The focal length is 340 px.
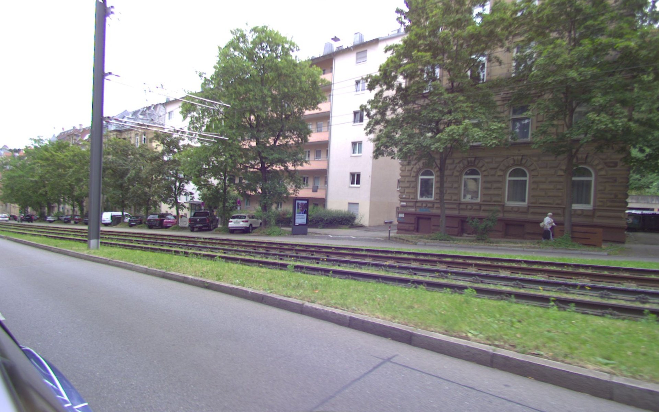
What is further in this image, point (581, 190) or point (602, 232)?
point (581, 190)

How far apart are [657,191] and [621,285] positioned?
119 feet

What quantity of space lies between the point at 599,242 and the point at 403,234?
1146cm

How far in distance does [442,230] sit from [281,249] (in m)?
13.0

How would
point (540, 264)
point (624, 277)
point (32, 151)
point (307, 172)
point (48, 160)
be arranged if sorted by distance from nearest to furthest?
point (624, 277) < point (540, 264) < point (307, 172) < point (48, 160) < point (32, 151)

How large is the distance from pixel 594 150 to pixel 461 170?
6767 mm

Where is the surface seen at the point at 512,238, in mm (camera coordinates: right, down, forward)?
(11114, 1943, 20244)

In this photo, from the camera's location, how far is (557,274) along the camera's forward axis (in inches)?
304

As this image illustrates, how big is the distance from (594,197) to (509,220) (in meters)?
4.14

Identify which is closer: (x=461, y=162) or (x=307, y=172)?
(x=461, y=162)

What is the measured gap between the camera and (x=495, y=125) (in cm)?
1533

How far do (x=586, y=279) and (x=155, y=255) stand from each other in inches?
446

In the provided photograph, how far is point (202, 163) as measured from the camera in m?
24.8

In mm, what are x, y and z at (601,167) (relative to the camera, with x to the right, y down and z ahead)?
(14238, -1850, 17583)

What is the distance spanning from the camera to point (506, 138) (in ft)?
52.2

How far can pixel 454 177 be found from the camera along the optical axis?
22.5m

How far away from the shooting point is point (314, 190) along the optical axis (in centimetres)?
3423

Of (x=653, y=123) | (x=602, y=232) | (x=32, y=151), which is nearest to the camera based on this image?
(x=653, y=123)

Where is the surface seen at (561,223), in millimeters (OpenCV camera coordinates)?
(12864, 996, 18579)

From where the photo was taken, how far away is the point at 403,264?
9980 millimetres

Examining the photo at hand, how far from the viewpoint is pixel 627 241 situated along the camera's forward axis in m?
16.8

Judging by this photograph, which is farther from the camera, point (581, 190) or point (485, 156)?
point (485, 156)

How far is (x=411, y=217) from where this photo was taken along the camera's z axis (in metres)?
24.2
